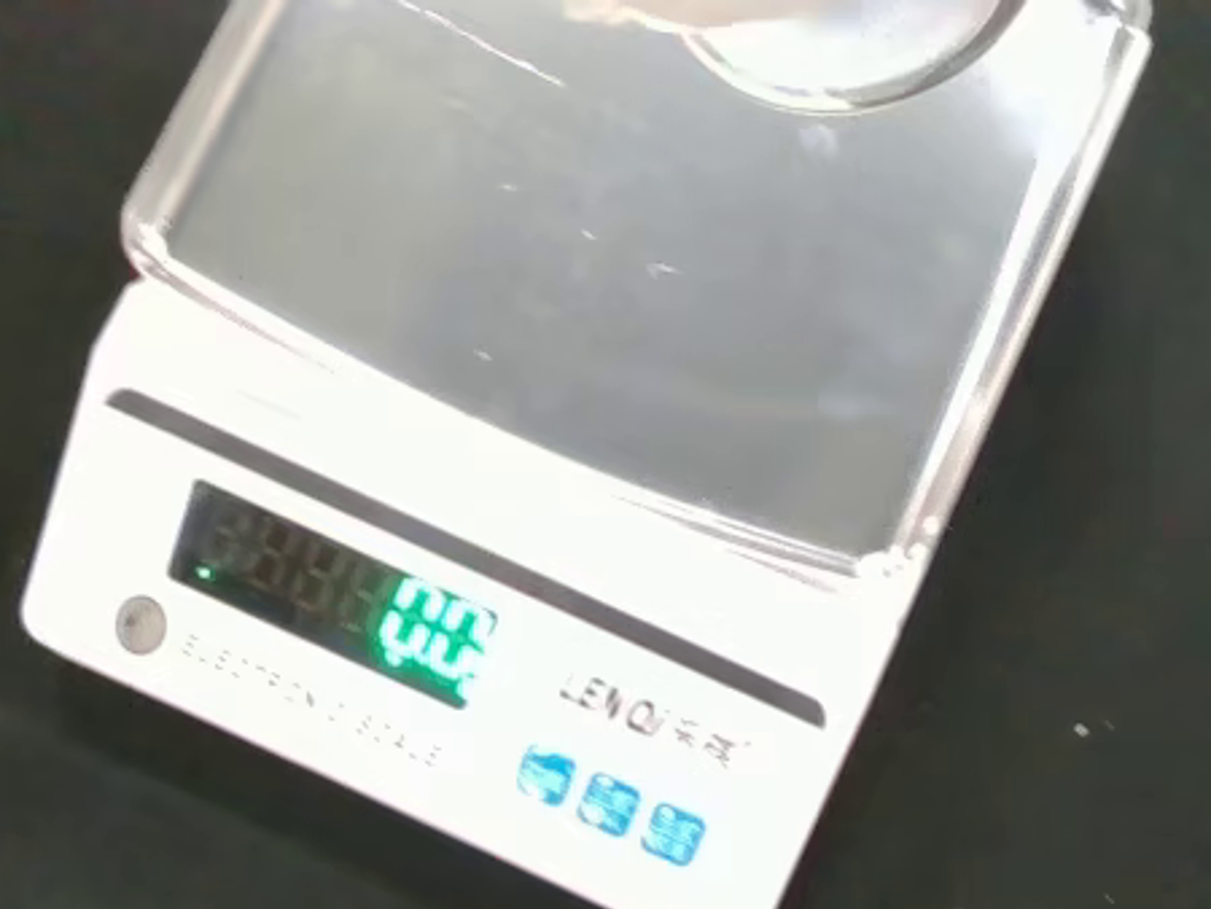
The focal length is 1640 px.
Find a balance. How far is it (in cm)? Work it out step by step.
Location: (566, 488)
Endpoints: (153, 146), (959, 493)
Size in pixels = sqrt((959 - 153)^2 + (493 - 146)^2) = 878 px
Physical size ≈ 18.9 cm
Distance from the camera = focal length * physical size / size in pixels = 1640 * 18.9 / 878 = 35.3 cm
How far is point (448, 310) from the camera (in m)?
0.36
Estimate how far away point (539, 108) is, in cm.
37.0
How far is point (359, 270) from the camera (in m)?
0.36
